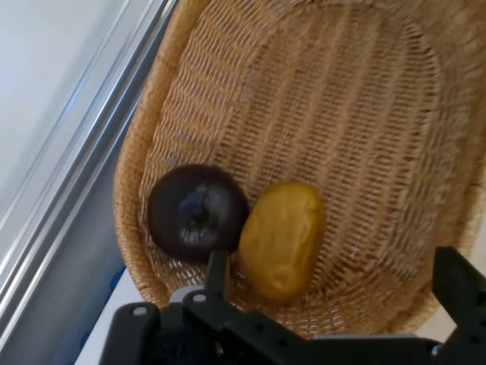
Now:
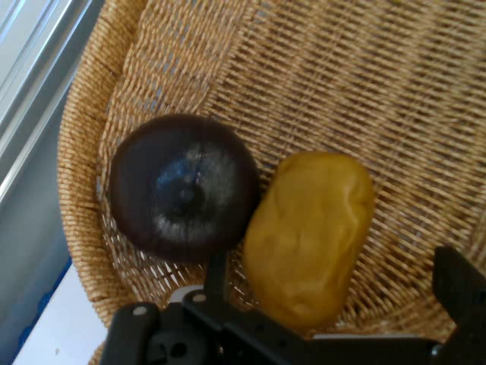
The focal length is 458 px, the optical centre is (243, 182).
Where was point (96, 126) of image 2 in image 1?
[136, 177]
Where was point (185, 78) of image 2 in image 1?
[194, 142]
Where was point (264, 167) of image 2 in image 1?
[252, 198]
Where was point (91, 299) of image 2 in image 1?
[139, 287]
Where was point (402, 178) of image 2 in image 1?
[346, 196]
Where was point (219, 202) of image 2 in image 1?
[220, 217]
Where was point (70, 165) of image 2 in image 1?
[121, 202]
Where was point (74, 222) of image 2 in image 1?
[125, 239]
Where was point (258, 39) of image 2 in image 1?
[243, 113]
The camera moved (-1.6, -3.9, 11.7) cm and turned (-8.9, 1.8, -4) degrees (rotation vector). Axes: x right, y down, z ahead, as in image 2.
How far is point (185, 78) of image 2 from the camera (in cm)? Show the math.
In image 1: (194, 142)
Lens distortion: small
Corrected for the turn = (194, 142) rotated by (8.9, -1.8, 4) degrees = (183, 64)
Shift in y = 64 - 78 = -14 px
Pixels from centre = 64 - 182 = -118 px
Depth = (focal length × move down - pixels from centre × move ahead) / shift = (458 × (-3.9) - (-118) × 11.7) / (-14) = (-1786.2 - (-1380.6)) / (-14) = -405.6 / (-14) = 29.0 cm
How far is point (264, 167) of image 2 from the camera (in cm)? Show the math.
In image 1: (252, 198)
Lens distortion: small
Corrected for the turn = (252, 198) rotated by (8.9, -1.8, 4) degrees = (239, 127)
Shift in y = 127 - 167 = -40 px
Pixels from centre = 127 - 182 = -55 px
Depth = (focal length × move down - pixels from centre × move ahead) / shift = (458 × (-3.9) - (-55) × 11.7) / (-40) = (-1786.2 - (-643.5)) / (-40) = -1142.7 / (-40) = 28.6 cm
